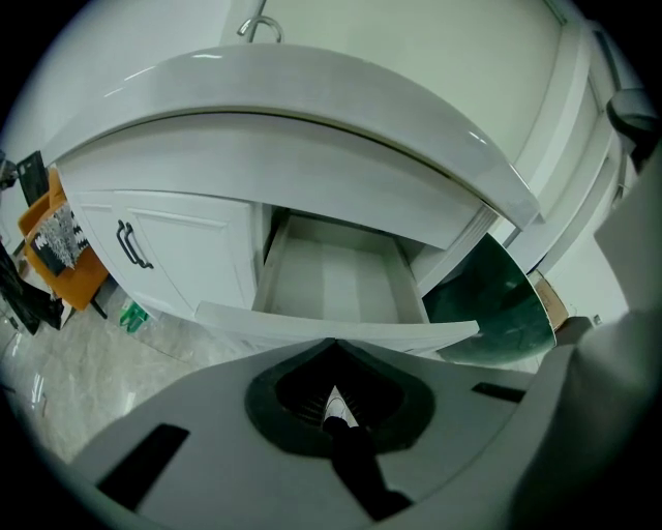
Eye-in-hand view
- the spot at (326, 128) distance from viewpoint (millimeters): 112
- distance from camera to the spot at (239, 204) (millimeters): 163
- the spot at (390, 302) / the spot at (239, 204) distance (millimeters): 303
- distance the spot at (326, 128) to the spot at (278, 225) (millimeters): 189
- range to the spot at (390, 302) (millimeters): 296
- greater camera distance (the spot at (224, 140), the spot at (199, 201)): spot at (199, 201)
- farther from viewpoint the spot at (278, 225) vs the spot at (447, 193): spot at (278, 225)
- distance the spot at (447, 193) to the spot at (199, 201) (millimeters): 300
